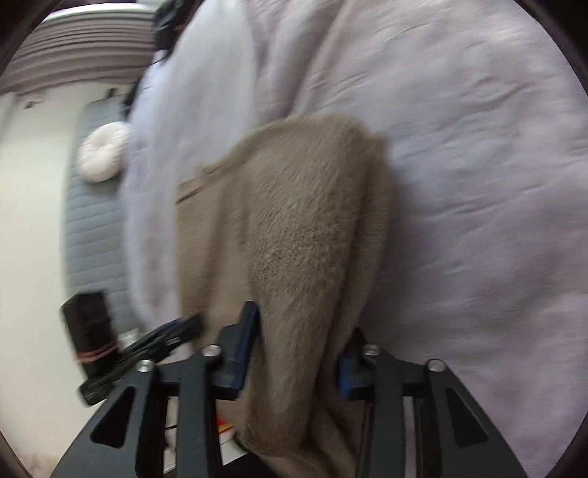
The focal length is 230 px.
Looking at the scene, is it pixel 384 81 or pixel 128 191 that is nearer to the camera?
pixel 384 81

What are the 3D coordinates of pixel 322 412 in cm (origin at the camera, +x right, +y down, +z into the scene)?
(1.8, 8.4, 9.5)

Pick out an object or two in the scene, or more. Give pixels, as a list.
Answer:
- grey quilted mat (92, 235)
- round white cushion (103, 152)

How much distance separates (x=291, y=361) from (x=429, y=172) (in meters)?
0.107

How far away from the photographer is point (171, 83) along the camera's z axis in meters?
0.374

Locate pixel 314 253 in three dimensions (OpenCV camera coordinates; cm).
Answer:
(0.9, 0.1, 8.2)

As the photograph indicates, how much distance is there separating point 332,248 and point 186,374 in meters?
0.069

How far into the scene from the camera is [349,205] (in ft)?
0.270

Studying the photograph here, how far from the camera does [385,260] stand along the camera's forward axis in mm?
115

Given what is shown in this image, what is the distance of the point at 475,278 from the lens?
3.14 inches

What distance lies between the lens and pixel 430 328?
0.320 ft

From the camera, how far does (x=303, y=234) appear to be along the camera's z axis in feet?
0.275

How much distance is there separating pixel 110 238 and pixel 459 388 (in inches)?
50.05

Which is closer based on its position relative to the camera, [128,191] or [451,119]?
[451,119]

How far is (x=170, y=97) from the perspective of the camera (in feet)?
1.228

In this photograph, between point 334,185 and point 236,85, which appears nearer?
point 334,185

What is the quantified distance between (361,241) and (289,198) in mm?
33

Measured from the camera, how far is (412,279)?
0.104m
